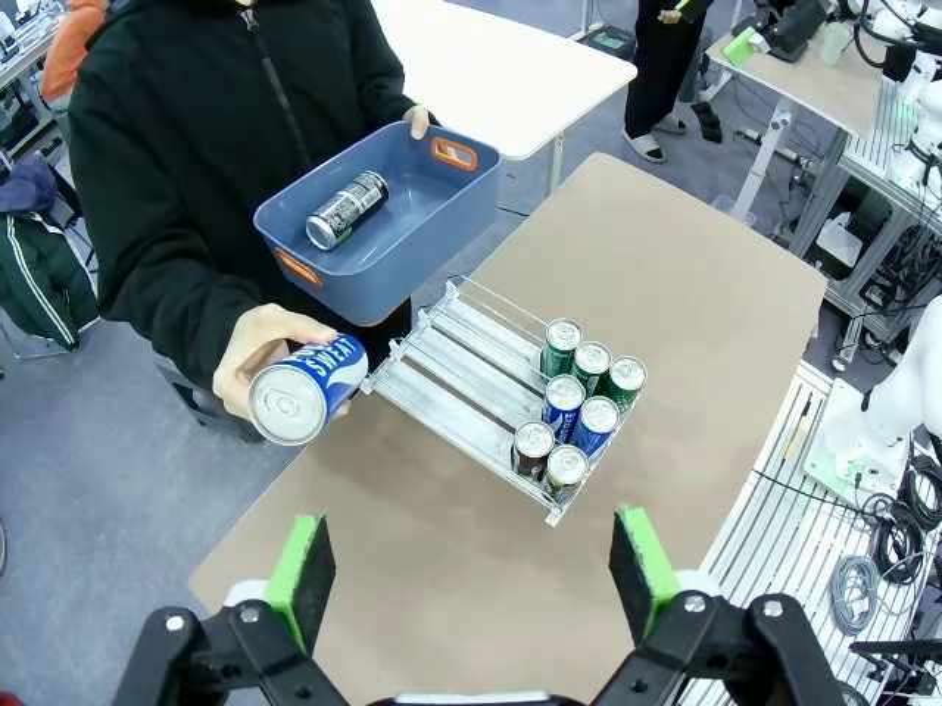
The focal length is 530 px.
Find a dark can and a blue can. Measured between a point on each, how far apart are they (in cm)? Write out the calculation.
Dark can: pixel (331, 224), depth ≈ 63.0 cm
Blue can: pixel (564, 390), depth ≈ 68.5 cm
Difference in the image plane ≈ 36.1 cm
Depth difference = 68.5 − 63.0 = 5.5 cm
Straight-line distance = √(difference in the image plane² + depth difference²) = √(36.1² + 5.5²) = 36.5 cm
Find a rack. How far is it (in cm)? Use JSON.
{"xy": [462, 374], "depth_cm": 85.5}
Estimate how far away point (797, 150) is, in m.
2.476
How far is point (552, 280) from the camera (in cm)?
94.7
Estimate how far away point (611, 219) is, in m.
1.020
